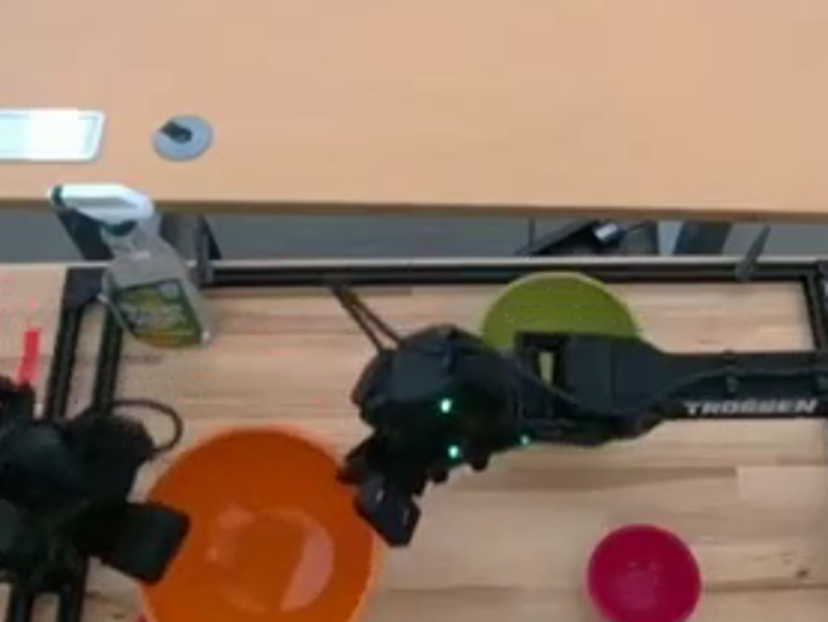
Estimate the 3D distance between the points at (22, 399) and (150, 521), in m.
0.134
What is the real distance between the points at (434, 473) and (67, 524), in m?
0.289
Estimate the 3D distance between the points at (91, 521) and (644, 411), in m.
0.438
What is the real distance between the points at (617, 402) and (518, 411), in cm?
6.8
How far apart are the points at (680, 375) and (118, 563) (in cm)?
45.1
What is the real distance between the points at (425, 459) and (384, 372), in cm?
7.6
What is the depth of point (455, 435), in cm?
72.5
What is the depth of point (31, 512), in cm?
72.1
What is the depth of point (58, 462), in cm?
65.3
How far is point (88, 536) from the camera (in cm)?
75.7
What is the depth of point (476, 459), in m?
0.737
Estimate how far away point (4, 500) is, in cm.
70.6
